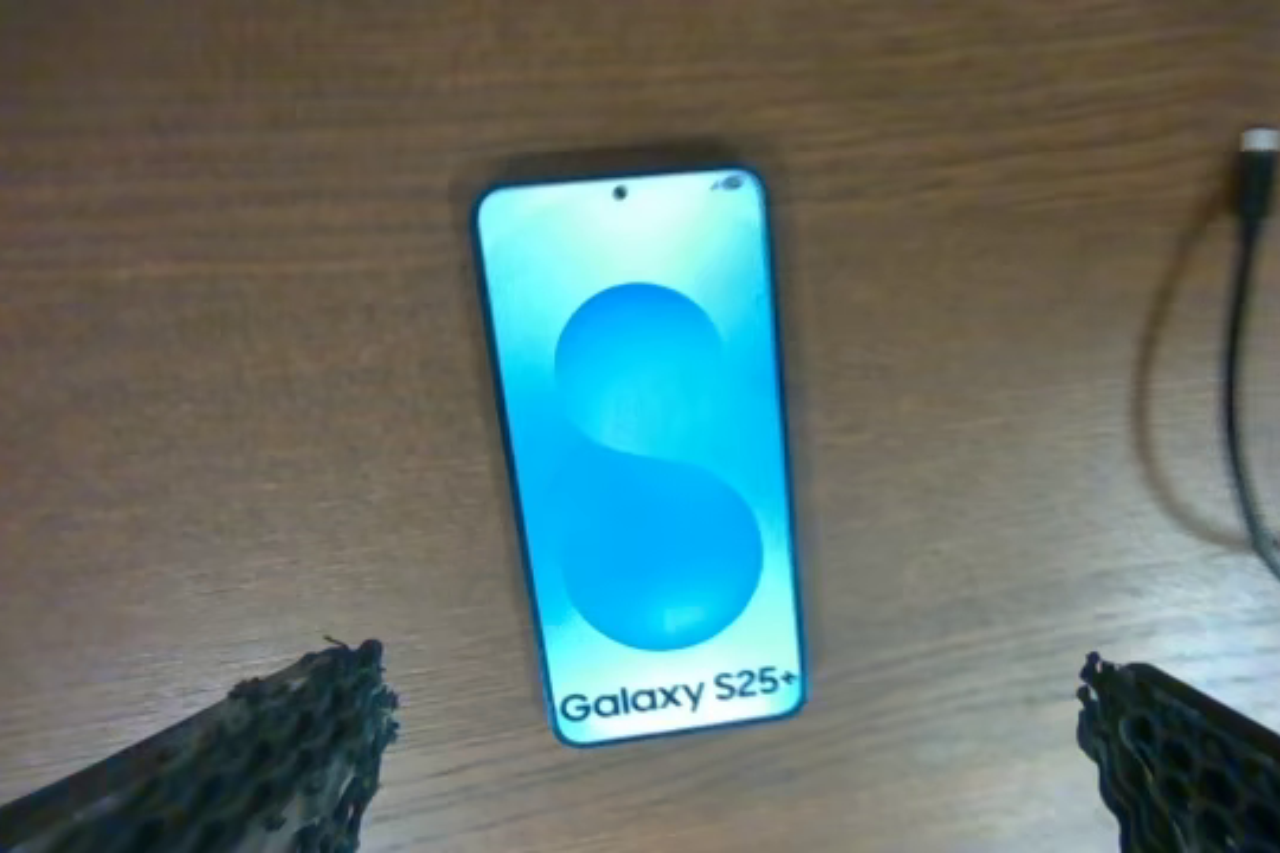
Determine the physical width of the phone at (626, 259). A rough figure will do. Answer: 75 millimetres
What size is the phone at (626, 259) along its longest edge? A rough figure will do. Answer: 156 millimetres
What's the depth to the phone at (626, 259)? A rough figure will do. Answer: 199 millimetres
